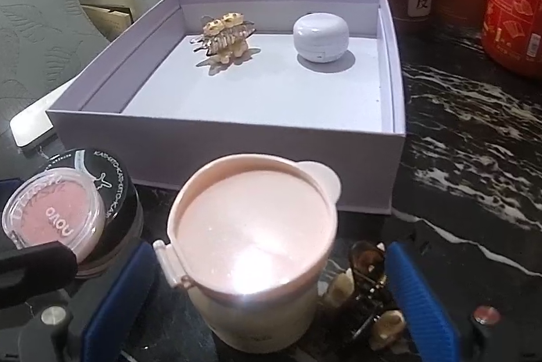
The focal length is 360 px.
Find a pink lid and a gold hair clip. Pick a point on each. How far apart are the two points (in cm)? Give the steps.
Pink lid: pixel (255, 242), depth ≈ 11.3 cm
Gold hair clip: pixel (226, 36), depth ≈ 31.7 cm
Gap in the image plane ≈ 13.6 cm
Depth gap = 31.7 - 11.3 = 20.4 cm
Total distance = sqrt(gap in the image plane^2 + depth gap^2) = sqrt(13.6^2 + 20.4^2) = 24.5 cm
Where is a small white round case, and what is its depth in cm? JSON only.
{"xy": [322, 41], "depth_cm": 29.2}
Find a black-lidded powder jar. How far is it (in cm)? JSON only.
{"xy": [115, 196], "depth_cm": 15.8}
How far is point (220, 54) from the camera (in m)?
0.322
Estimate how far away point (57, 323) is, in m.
0.066
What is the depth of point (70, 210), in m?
0.140
